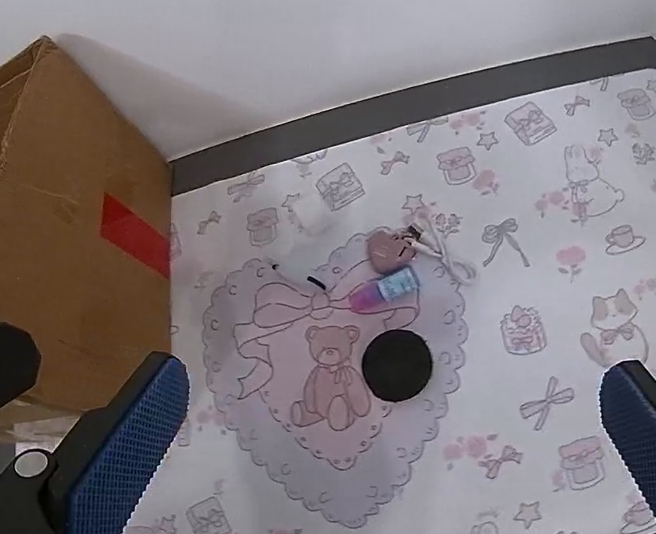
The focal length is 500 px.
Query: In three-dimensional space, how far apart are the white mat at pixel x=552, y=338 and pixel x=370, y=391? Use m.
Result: 0.146 m
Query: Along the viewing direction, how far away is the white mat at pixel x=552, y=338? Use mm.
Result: 348 mm
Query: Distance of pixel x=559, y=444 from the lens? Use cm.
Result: 31.8 cm
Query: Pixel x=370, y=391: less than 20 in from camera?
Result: Yes
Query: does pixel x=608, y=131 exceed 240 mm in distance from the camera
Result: Yes
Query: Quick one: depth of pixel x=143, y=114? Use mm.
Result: 477 mm
